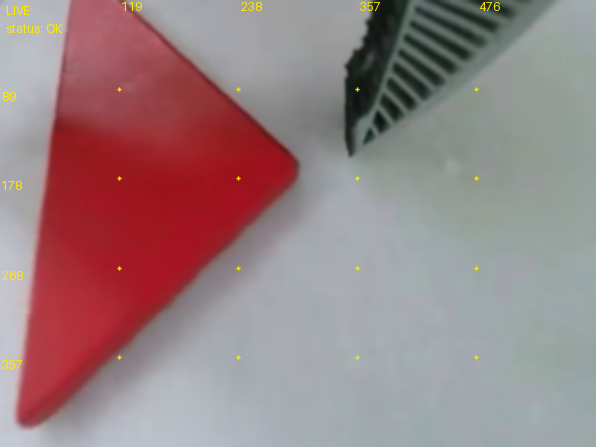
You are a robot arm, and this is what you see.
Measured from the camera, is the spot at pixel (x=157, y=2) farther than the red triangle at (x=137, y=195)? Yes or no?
Yes.
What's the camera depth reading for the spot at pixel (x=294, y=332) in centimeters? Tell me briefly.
11.2cm, roughly.
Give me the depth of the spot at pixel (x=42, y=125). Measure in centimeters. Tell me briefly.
12.9cm or so.
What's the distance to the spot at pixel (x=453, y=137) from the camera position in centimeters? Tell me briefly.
Somewhere near 12.7cm.
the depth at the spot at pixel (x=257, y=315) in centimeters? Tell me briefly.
Estimated at 11.4cm.
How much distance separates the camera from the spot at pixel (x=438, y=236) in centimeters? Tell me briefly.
I'd estimate 11.9cm.
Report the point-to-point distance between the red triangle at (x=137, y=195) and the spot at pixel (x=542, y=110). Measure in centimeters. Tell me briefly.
It's about 9.2cm.
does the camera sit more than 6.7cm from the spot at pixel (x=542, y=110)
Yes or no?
Yes.
